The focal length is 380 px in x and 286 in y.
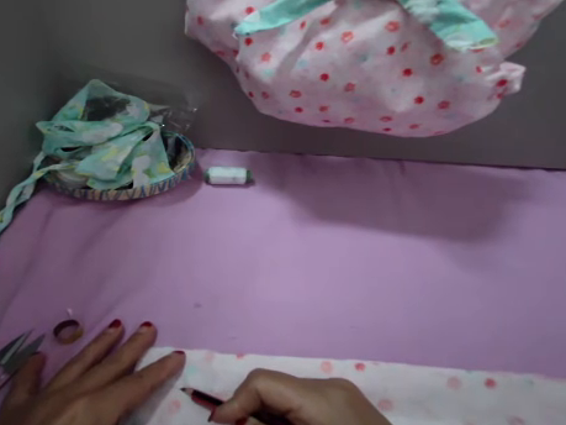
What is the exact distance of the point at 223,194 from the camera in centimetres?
43.5

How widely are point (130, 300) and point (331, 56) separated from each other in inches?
11.52

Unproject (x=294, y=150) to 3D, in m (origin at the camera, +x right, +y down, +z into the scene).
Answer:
(0.015, -0.115, 0.537)

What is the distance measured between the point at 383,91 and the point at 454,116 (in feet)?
0.211

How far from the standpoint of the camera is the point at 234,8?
27.0 cm

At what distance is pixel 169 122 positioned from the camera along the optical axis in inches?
17.21

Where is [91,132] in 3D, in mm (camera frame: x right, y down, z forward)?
(-206, -113, 375)

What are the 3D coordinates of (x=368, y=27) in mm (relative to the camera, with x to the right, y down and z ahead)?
(59, -169, 259)

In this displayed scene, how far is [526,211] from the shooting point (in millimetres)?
505

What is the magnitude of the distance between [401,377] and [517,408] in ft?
0.224

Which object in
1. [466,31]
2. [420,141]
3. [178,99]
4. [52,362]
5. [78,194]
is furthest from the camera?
[420,141]

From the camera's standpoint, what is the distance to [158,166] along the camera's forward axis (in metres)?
0.411

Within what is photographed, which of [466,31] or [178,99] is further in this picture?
[178,99]

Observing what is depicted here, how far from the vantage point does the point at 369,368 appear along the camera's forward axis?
28.9 centimetres

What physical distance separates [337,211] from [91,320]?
28.0 centimetres

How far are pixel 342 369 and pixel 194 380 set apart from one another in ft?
0.319

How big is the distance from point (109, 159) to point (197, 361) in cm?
24.9

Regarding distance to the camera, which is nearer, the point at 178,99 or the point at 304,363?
the point at 304,363

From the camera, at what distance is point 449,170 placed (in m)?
0.555

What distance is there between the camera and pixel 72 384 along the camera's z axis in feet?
0.743

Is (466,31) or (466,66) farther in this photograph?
(466,66)

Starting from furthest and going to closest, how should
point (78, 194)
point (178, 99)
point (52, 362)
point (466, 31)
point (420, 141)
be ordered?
point (420, 141)
point (178, 99)
point (78, 194)
point (52, 362)
point (466, 31)

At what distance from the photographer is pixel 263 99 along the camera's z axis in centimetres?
31.7
